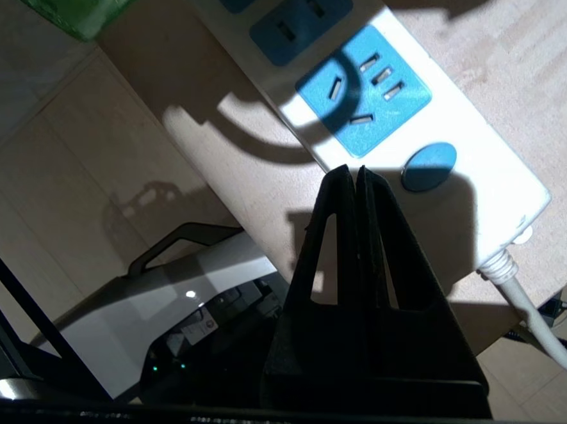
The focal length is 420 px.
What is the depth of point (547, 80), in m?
0.155
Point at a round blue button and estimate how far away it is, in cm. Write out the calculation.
Location: (429, 157)
Opposite edges: (402, 183), (456, 152)
Apparent size = √((456 - 402)² + (183 - 152)²) = 62 px
Real size ≈ 2.0 cm
Depth = focal length × real size / apparent size = 420 × 2.0 / 62 = 13.5 cm
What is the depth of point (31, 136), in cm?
111.8
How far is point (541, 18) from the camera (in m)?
0.157
